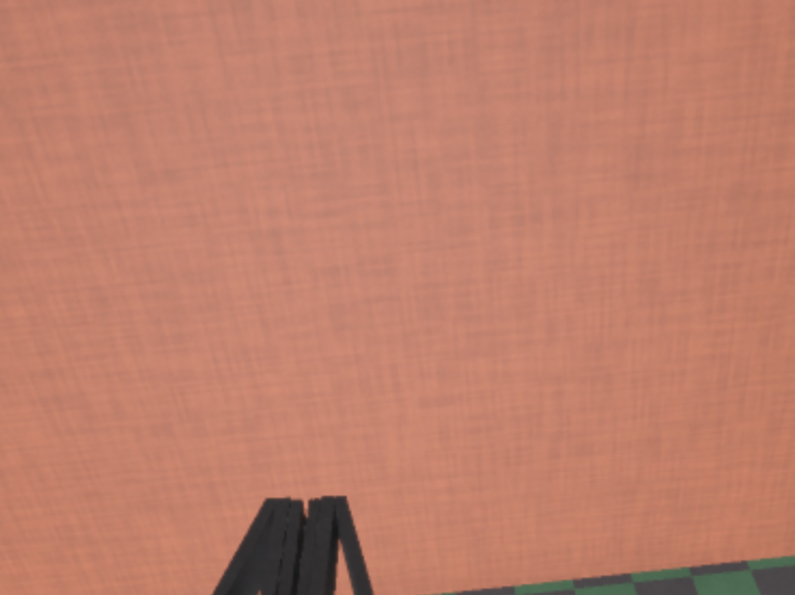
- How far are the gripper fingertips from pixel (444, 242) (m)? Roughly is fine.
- About 0.33 m from pixel (444, 242).
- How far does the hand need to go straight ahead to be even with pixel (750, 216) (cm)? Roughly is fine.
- Pixel (750, 216): 30 cm.
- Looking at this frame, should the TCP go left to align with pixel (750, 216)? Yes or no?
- no
